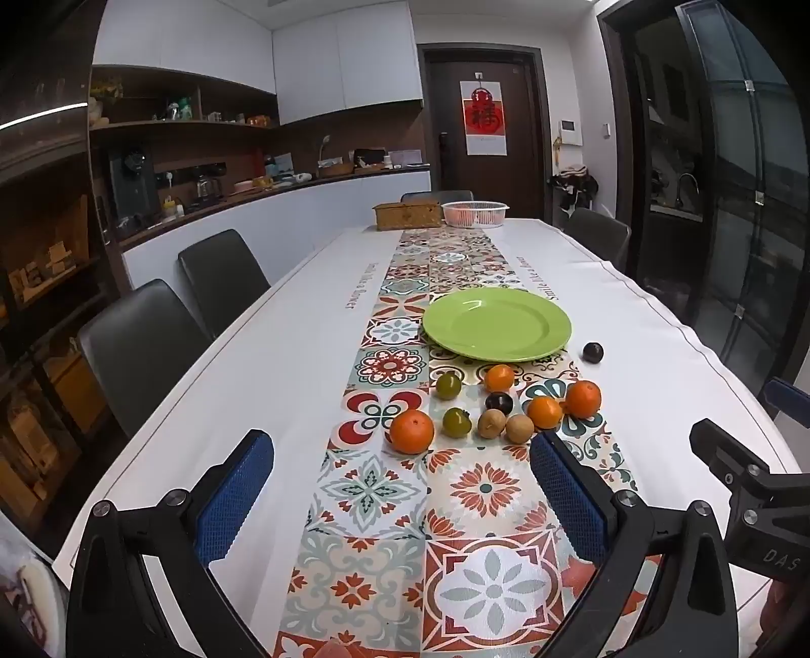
Up or down: where is the green plate at (501, 325) in the image relative to the wicker box at (414, 213)?
Answer: down
Compared to the green plate at (501, 325), which way vertically is the orange at (411, 428) in the image, down or up?
Answer: down
To place the wicker box at (414, 213) at the green fruit at (456, 423), would a person move it down or up in the picture?
Answer: down
The green plate at (501, 325) is the target. Does the green fruit at (456, 423) need to go farther from the camera or closer to it to reach it? Answer with one word.
Answer: farther
Is the orange at (411, 428) too wide for fingers limited to a 5.7 cm opening?
Answer: No.
Is the green plate at (501, 325) positioned nearer to the camera than the wicker box at (414, 213), or farther away from it? Answer with closer or farther.
Answer: closer
